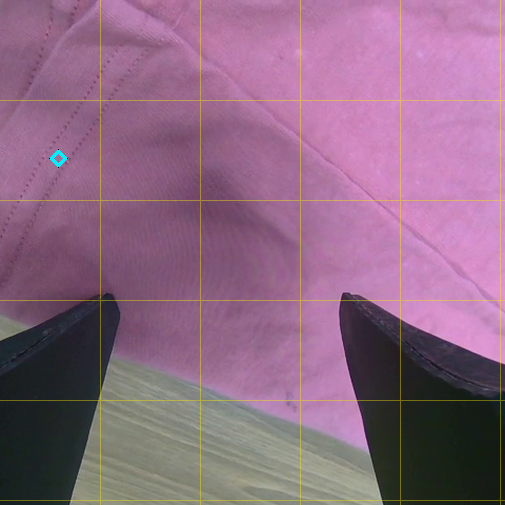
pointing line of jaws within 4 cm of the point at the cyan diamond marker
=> No
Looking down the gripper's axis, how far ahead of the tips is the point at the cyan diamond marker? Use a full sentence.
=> The forward distance from the fingertips along the approach axis to the point at the cyan diamond marker is 3.3 cm.
